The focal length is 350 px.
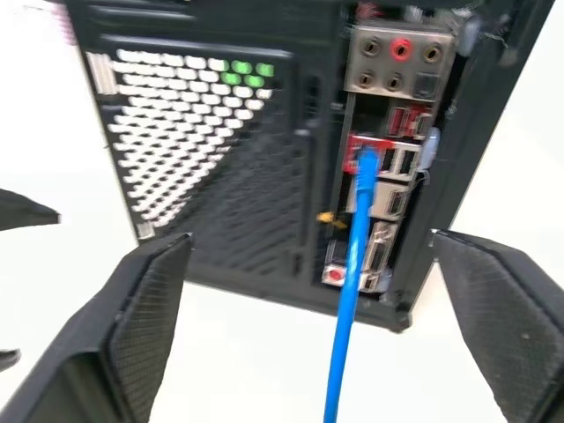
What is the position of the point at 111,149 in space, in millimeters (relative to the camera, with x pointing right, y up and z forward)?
(-94, 35, 196)

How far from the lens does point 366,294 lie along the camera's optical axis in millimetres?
227

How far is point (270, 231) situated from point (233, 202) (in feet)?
0.093

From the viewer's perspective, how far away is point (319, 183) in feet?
0.590

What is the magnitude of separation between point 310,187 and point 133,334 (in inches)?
5.16

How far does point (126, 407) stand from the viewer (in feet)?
0.203

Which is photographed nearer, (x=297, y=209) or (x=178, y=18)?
(x=178, y=18)

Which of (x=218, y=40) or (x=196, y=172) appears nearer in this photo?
(x=218, y=40)

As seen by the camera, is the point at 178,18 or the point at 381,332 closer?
the point at 178,18

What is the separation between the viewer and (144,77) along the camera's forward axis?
165mm

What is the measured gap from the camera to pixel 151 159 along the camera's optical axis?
193 millimetres

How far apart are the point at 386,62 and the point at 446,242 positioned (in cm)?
8.0

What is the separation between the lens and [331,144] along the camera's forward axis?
16.5 cm

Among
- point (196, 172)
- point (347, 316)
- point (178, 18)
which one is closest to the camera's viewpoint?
point (347, 316)

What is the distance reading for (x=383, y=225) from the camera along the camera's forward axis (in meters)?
0.191

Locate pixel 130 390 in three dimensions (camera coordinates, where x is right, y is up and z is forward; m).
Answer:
(-0.027, -0.033, 0.063)

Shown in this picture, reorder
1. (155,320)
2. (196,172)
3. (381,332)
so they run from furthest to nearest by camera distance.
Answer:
(381,332) > (196,172) > (155,320)

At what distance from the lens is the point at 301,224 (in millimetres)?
199

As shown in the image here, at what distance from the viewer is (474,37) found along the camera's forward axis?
0.125 meters

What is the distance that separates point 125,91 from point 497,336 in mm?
179

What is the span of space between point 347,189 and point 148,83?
0.111m

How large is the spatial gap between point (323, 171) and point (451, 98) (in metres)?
0.064

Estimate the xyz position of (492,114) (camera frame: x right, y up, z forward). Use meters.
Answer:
(0.086, 0.039, 0.139)
